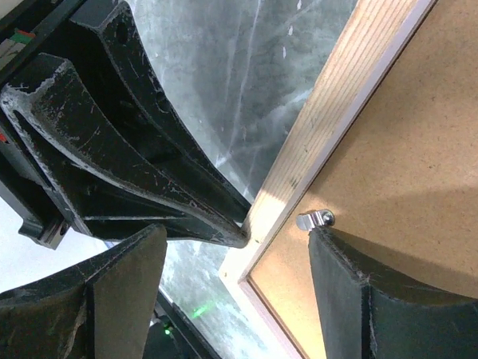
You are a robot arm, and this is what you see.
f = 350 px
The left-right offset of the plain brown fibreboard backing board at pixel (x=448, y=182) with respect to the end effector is 6.4 centimetres to the right.
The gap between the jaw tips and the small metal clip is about 3.4 centimetres.
